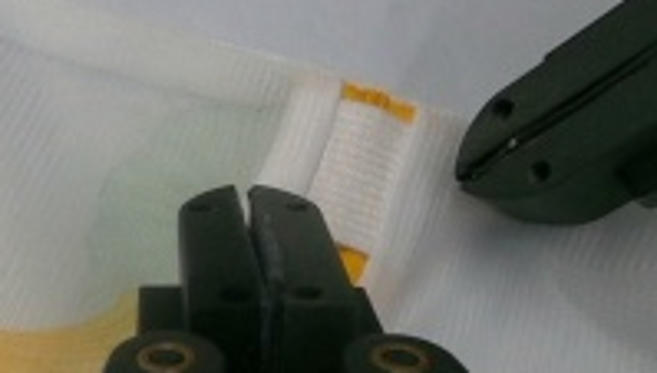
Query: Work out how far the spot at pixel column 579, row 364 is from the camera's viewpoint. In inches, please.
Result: 5 in
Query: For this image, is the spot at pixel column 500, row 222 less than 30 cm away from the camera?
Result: yes
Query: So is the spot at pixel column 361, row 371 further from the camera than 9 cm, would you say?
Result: no
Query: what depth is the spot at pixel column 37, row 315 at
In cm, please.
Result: 10 cm
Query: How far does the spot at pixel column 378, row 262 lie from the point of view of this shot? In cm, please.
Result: 12 cm
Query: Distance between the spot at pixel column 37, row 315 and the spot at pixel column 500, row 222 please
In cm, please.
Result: 8 cm
